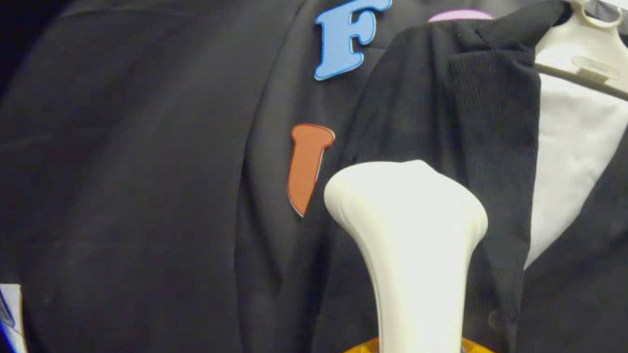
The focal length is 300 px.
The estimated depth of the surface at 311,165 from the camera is 85.8 cm.
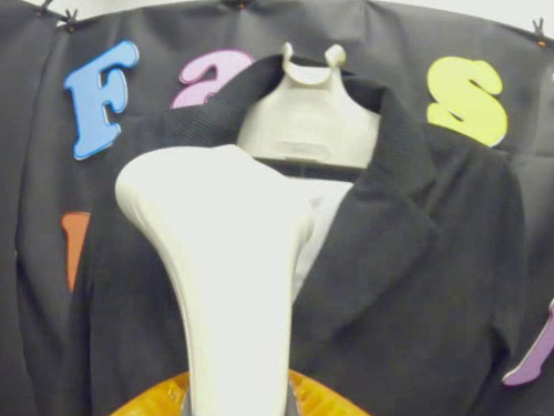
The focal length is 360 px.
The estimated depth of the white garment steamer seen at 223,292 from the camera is 11.4 cm.
